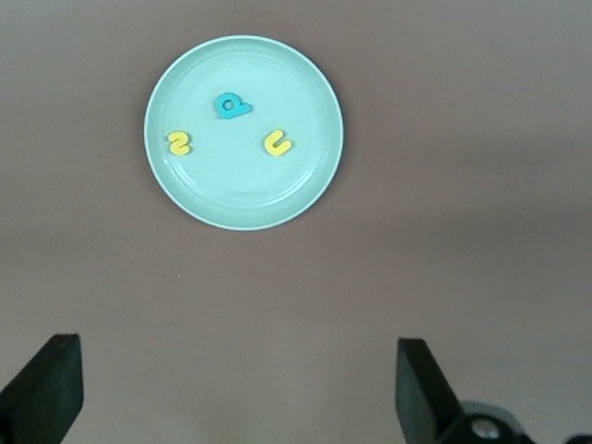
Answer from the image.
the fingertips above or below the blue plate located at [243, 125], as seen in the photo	below
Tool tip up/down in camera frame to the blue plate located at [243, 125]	up
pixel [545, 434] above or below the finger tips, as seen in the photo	below
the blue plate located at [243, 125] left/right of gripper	left
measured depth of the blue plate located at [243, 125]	55.6 cm
